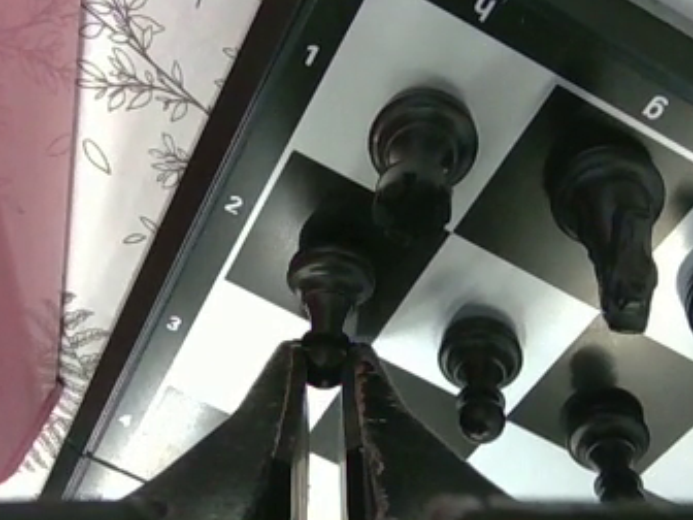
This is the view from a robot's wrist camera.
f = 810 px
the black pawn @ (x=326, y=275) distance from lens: 0.144 m
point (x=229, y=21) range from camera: 0.146 m
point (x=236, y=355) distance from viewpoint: 0.165 m
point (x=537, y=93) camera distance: 0.129 m
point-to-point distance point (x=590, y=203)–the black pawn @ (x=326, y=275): 0.047 m
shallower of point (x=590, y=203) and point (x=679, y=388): point (x=590, y=203)
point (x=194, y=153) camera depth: 0.143 m
